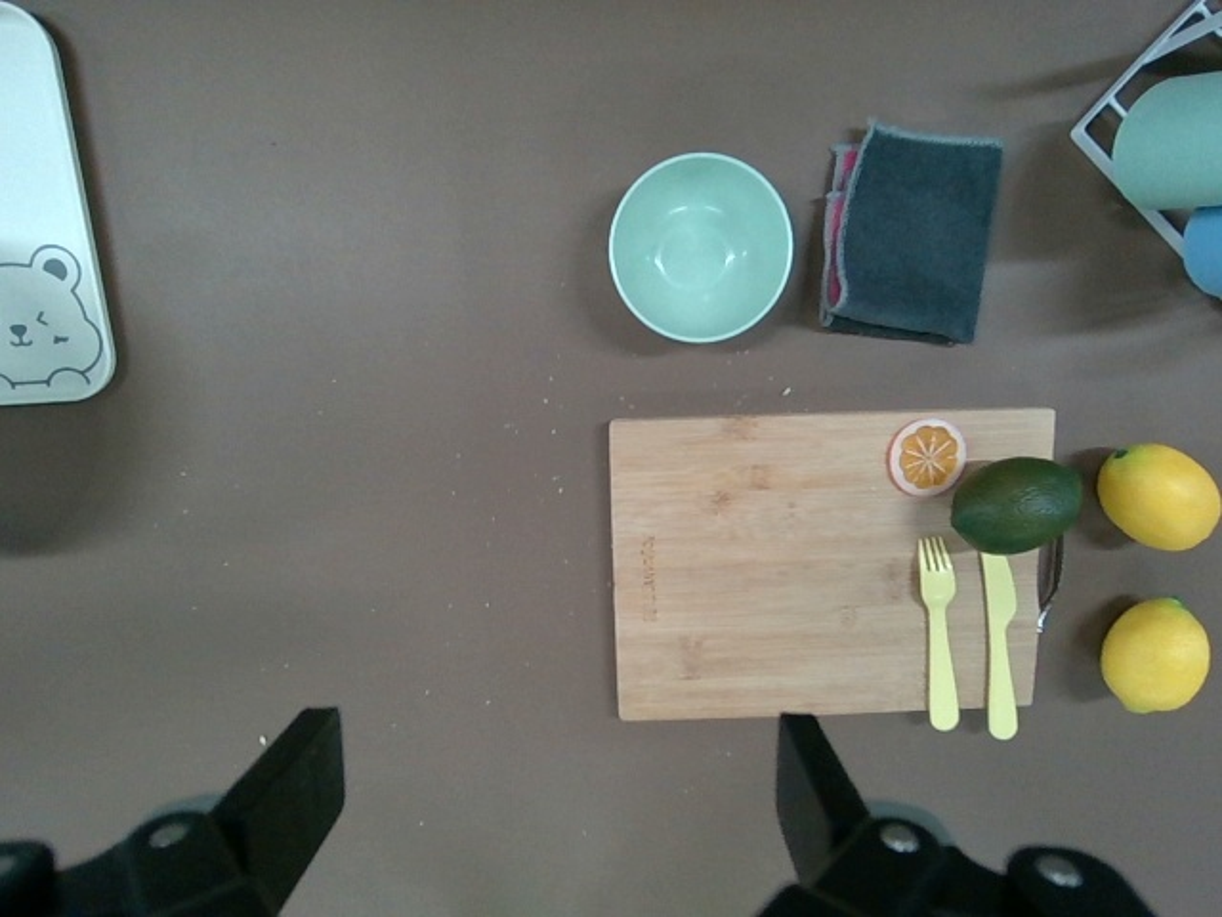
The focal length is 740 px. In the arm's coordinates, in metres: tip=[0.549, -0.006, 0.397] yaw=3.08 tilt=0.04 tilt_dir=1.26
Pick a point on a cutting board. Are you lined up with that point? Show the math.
Cutting board: pixel (766, 533)
Going straight down, the gripper lands at: (600, 461)
Gap right in the image ≈ 0.124 m
Gap up in the image ≈ -0.055 m
Image right, in the arm's axes = (cos(yaw), sin(yaw)) = (cos(3.08), sin(3.08)) = (-0.998, 0.062)
Image up, in the arm's axes = (-sin(yaw), cos(yaw)) = (-0.062, -0.998)
Move = gap right · image right + gap up · image up = 0.124 · (-0.998, 0.062) + (-0.055) · (-0.062, -0.998) = (-0.120, 0.063) m
New position = tip + move = (0.549, -0.006) + (-0.120, 0.063) = (0.429, 0.057) m
Distance to move = √((-0.120)² + 0.063²) = 0.136 m
Lined up (within 0.02 m)? 0.136 ≥ 0.02, so no
